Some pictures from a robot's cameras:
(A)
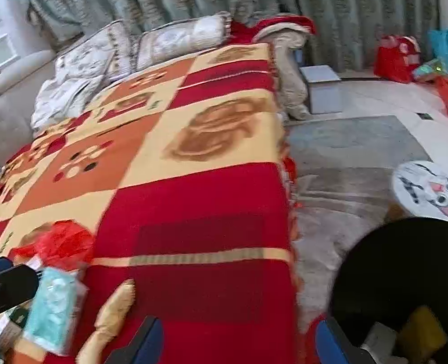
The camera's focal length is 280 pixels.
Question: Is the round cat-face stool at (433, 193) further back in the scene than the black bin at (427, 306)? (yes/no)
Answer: yes

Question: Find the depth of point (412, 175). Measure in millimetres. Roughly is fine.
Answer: I'd estimate 683mm.

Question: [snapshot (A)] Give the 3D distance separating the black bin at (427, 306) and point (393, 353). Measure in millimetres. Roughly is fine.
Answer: They're about 101mm apart.

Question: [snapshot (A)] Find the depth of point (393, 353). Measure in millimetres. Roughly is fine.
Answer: 298mm from the camera.

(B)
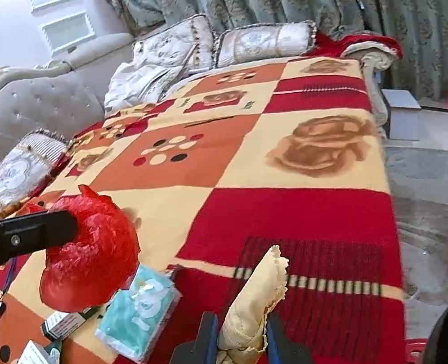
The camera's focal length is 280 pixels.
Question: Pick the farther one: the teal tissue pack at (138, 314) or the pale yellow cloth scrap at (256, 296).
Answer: the teal tissue pack

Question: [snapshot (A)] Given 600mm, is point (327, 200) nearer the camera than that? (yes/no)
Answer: no

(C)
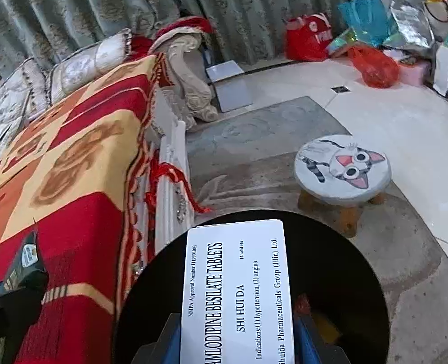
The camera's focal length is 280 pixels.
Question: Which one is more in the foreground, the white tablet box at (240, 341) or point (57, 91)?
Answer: The white tablet box at (240, 341), by the look of it.

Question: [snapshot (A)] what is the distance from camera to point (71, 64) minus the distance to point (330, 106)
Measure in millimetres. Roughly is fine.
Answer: Close to 382mm.

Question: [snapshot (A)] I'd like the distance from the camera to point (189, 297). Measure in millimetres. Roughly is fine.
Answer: Looks like 219mm.

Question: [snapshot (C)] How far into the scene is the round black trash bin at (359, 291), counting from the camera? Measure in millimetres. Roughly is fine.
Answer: I'd say 179mm.

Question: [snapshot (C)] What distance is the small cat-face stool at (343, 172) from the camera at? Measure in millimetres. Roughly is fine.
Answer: The camera is 665mm from the small cat-face stool at (343, 172).

